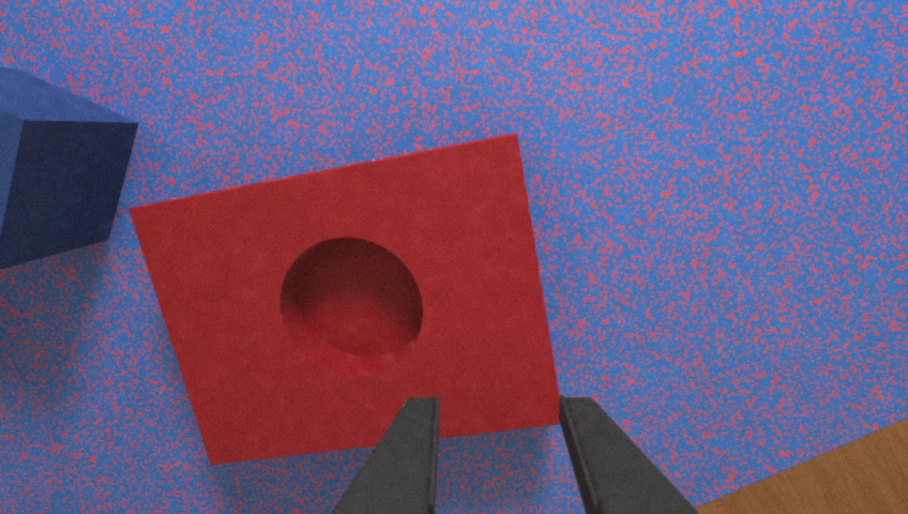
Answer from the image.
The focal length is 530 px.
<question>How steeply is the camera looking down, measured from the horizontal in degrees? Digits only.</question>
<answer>76</answer>
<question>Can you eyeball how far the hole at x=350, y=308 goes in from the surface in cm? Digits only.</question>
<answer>1.5</answer>
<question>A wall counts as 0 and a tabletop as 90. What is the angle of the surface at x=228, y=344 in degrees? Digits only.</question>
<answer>90</answer>
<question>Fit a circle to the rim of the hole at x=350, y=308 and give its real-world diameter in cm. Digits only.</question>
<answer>4.5</answer>
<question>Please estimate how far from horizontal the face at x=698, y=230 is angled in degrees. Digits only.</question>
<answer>0</answer>
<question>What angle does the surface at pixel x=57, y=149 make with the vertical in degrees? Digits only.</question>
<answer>0</answer>
